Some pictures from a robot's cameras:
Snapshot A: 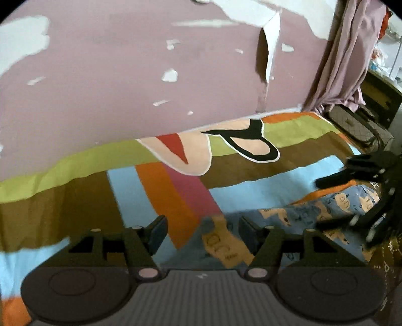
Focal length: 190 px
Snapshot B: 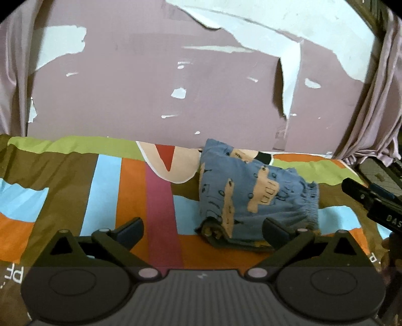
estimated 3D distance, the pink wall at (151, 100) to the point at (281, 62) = 29 centimetres
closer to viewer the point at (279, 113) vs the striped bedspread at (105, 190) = the striped bedspread at (105, 190)
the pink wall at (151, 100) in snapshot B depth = 33 centimetres
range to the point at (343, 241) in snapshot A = 23 centimetres
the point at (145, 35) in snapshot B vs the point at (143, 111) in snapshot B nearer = the point at (145, 35) in snapshot B
